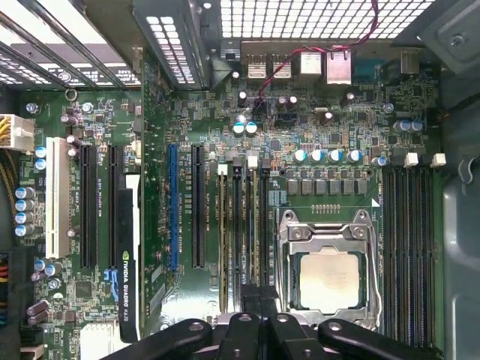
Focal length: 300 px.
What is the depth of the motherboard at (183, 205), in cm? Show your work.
Actual span ≈ 31.1 cm
Edge pixels: (30, 211), (440, 197)
Apparent span = √((440 − 30)² + (211 − 197)²) = 410 px
Distance = focal length × actual span ÷ apparent span = 300 × 31.1 ÷ 410 = 22.8 cm
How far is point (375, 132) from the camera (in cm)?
22.6
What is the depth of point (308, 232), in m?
0.22
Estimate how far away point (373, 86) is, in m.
0.23
